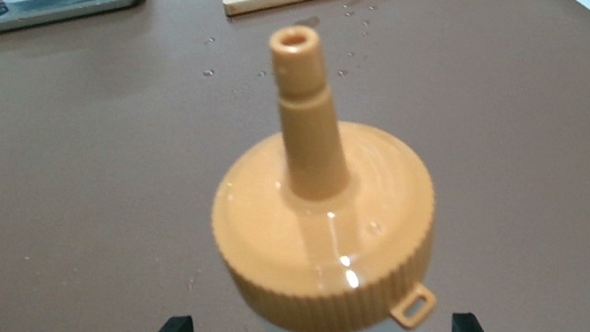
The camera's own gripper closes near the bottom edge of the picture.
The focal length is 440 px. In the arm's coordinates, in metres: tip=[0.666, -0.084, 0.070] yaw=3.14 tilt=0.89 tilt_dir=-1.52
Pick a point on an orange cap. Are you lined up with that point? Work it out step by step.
Orange cap: at (324, 227)
Going straight down, the gripper lands at: (324, 320)
Offset right in the image: about 0.010 m
Offset up in the image: about -0.017 m (measured in the arm's xy plane; from this camera angle, the point appears above the landing spot)
Image right, in the arm's axes = (cos(yaw), sin(yaw)) = (cos(3.14), sin(3.14)) = (-1.000, 0.002)
Image up, in the arm's axes = (-sin(yaw), cos(yaw)) = (-0.002, -1.000)
Move = offset right * image right + offset up * image up = 0.010 * (-1.000, 0.002) + (-0.017) * (-0.002, -1.000) = (-0.010, 0.017) m
Goal = tip + move = (0.666, -0.084) + (-0.010, 0.017) = (0.656, -0.067) m
Length of the move = sqrt((-0.010)^2 + 0.017^2) = 0.01972 m
Lined up (within 0.02 m)? 0.01972 < 0.02, so yes
